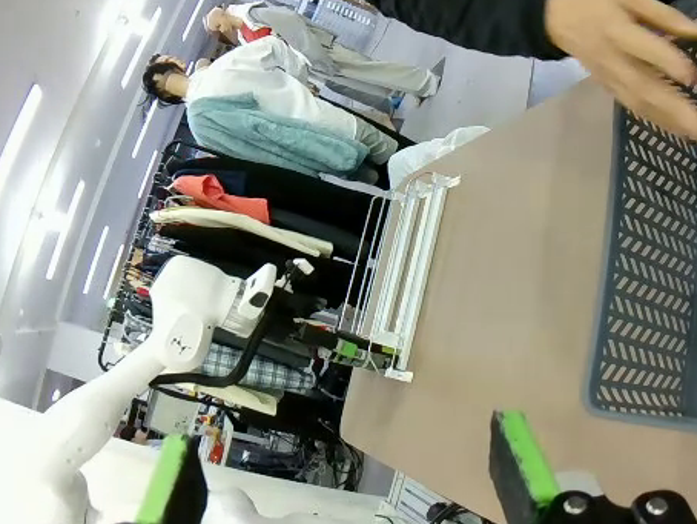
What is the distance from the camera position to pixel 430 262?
98.7cm

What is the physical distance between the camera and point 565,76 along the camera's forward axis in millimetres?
2209

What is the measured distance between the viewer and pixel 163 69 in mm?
2291

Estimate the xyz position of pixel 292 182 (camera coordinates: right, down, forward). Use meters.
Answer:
(-0.224, -0.317, 2.189)

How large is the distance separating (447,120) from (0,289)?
10.881 feet

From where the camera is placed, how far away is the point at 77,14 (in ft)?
10.938

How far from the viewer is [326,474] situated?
10.679ft

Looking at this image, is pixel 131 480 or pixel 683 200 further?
pixel 131 480

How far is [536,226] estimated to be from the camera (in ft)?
2.361

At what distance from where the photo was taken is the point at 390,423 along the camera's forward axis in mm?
954

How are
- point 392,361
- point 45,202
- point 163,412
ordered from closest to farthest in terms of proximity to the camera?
1. point 392,361
2. point 163,412
3. point 45,202

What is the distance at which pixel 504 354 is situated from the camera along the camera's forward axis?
70.8 cm

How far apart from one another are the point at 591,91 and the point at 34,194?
156.18 inches

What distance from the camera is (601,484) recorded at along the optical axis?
18.96 inches

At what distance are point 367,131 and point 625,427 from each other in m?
1.943

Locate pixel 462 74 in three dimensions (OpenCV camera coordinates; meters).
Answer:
(0.718, -1.176, 3.311)

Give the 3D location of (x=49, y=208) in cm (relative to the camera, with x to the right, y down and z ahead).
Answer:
(-233.0, -40.2, 389.5)

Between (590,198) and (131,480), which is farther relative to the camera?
(131,480)

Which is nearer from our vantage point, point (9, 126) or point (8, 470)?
point (8, 470)

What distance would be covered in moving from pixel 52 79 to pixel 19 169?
2.204 ft

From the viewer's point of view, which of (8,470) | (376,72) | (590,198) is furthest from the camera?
(376,72)

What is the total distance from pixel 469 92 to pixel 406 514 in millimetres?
2643

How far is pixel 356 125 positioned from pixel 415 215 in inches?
48.79
